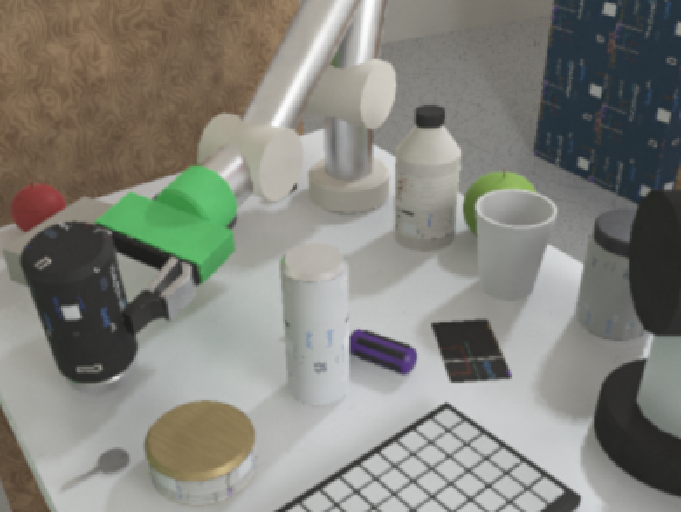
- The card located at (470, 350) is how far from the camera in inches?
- 29.6 inches
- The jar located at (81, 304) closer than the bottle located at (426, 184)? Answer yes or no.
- yes
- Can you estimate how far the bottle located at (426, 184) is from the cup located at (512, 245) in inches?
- 4.8 inches
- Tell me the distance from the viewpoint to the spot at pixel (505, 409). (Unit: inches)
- 27.1 inches
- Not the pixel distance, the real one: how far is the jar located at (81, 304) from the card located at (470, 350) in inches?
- 13.6 inches
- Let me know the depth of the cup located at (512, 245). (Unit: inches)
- 30.5 inches
